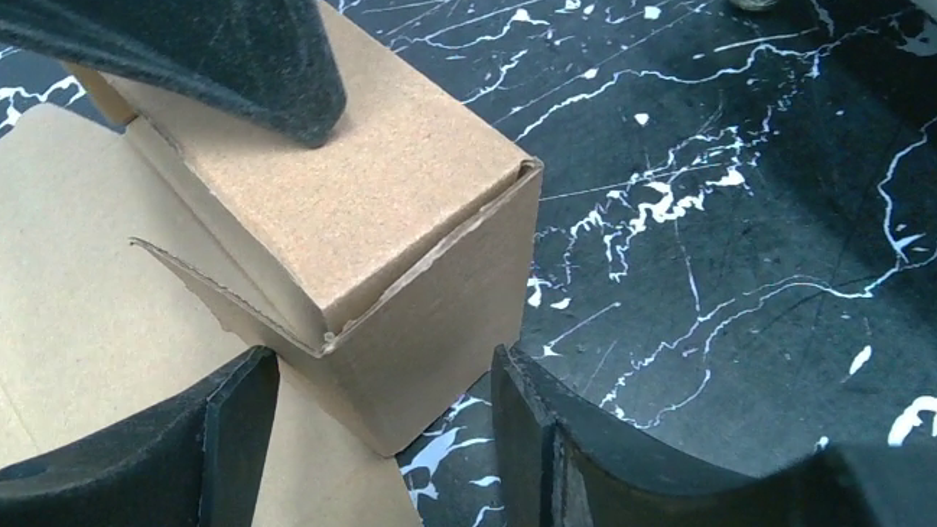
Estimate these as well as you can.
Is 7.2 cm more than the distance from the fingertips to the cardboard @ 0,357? No
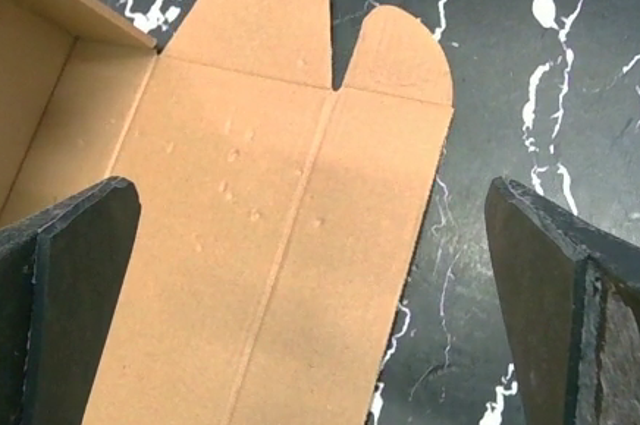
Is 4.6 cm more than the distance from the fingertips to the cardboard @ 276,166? No
